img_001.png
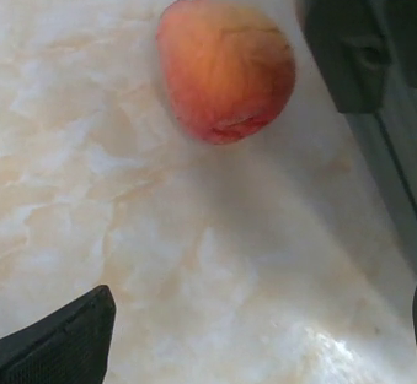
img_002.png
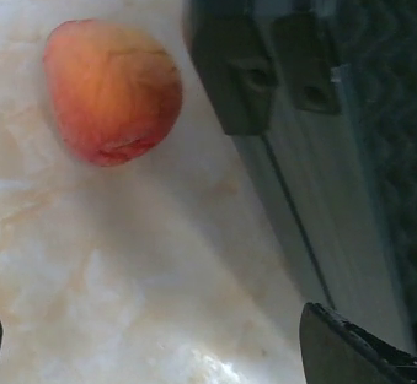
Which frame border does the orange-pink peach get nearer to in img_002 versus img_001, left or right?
Left.

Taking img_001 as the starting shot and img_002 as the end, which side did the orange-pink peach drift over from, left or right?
Right.

